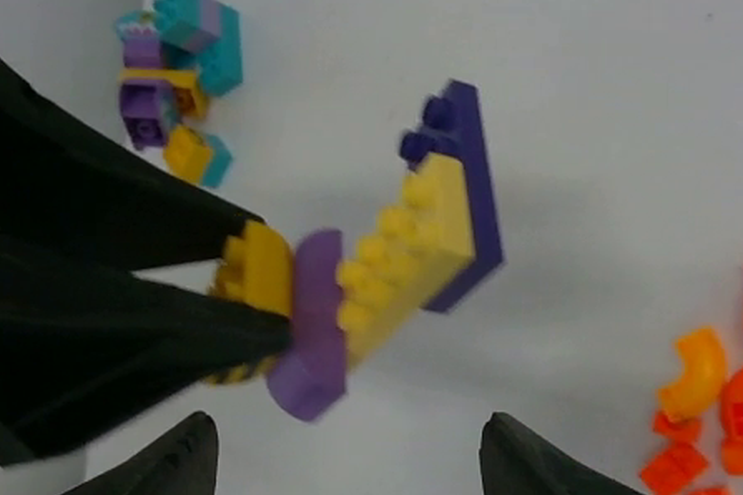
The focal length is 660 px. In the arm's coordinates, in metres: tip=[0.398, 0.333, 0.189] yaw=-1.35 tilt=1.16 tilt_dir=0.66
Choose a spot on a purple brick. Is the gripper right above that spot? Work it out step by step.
Purple brick: at (306, 379)
Spot straight below the gripper: (653, 419)
Error right in the image ≈ -0.051 m
Error up in the image ≈ 0.015 m
Image right, in the arm's axes = (cos(yaw), sin(yaw)) = (cos(-1.35), sin(-1.35)) = (0.219, -0.976)
Image up, in the arm's axes = (-sin(yaw), cos(yaw)) = (0.976, 0.219)
Move = error right × image right + error up × image up = -0.051 × (0.219, -0.976) + 0.015 × (0.976, 0.219) = (0.003, 0.053) m
Target = tip + move = (0.398, 0.333) + (0.003, 0.053) = (0.401, 0.386) m
Length of the move = √(0.003² + 0.053²) = 0.053 m
Lined up (within 0.02 m)? 0.053 ≥ 0.02, so no
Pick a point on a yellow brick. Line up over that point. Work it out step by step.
Yellow brick: at (421, 246)
Spot straight below the gripper: (653, 419)
Error right in the image ≈ 0.003 m
Error up in the image ≈ 0.046 m
Image right, in the arm's axes = (cos(yaw), sin(yaw)) = (cos(-1.35), sin(-1.35)) = (0.219, -0.976)
Image up, in the arm's axes = (-sin(yaw), cos(yaw)) = (0.976, 0.219)
Move = error right × image right + error up × image up = 0.003 × (0.219, -0.976) + 0.046 × (0.976, 0.219) = (0.046, 0.007) m
Target = tip + move = (0.398, 0.333) + (0.046, 0.007) = (0.444, 0.340) m
Length of the move = √(0.046² + 0.007²) = 0.047 m
Lined up before moving (within 0.02 m)? 0.047 ≥ 0.02, so no
